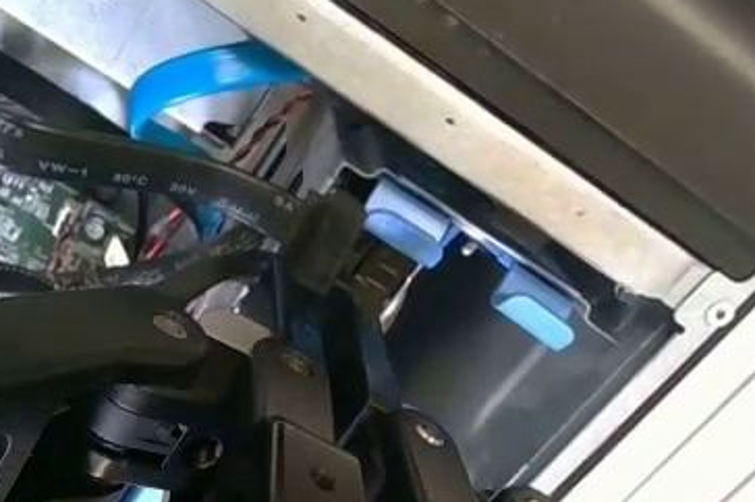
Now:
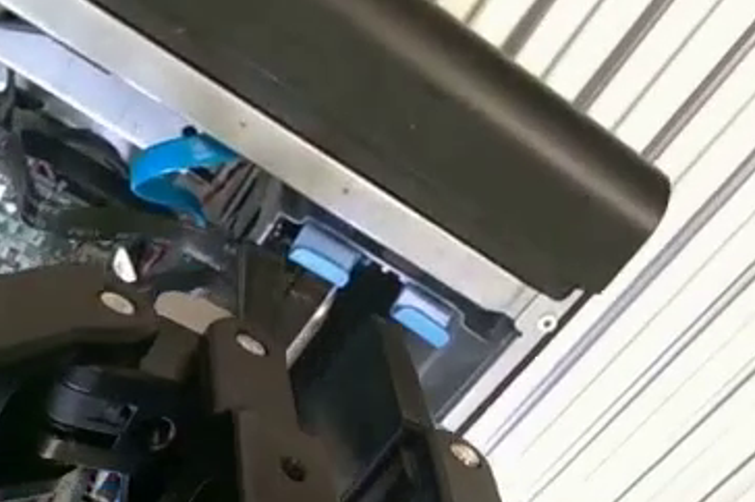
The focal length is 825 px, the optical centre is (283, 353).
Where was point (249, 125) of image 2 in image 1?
[313, 20]
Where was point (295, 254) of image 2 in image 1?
[371, 219]
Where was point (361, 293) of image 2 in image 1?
[448, 280]
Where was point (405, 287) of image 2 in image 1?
[509, 268]
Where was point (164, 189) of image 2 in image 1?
[177, 145]
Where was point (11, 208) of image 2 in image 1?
out of view
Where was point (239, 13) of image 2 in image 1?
out of view
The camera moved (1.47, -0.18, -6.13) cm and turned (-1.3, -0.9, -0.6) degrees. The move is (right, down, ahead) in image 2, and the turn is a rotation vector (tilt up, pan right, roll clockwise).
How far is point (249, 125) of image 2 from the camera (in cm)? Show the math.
Same point in image 1: (313, 20)
Lens distortion: small
With the camera's turn undone = (313, 20) rotated by (1.3, 0.9, 0.6) degrees = (330, -2)
Shift in y = -2 - 125 = -127 px
Pixels from centre = -2 - 353 = -355 px
Depth = (focal length * move down - pixels from centre * move ahead) / shift = (825 * (-0.18) - (-355) * (-6.13)) / (-127) = (-148.5 - 2176.15) / (-127) = -2324.65 / (-127) = 18.3 cm
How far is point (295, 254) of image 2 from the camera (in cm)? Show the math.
Same point in image 1: (371, 219)
Lens distortion: small
With the camera's turn undone = (371, 219) rotated by (1.3, 0.9, 0.6) degrees = (386, 200)
Shift in x = 386 - 295 = 91 px
Pixels from centre = 386 - 283 = 103 px
Depth = (focal length * move right - pixels from centre * move ahead) / shift = (825 * 1.47 - 103 * (-6.13)) / 91 = (1212.75 - (-631.39)) / 91 = 1844.14 / 91 = 20.3 cm
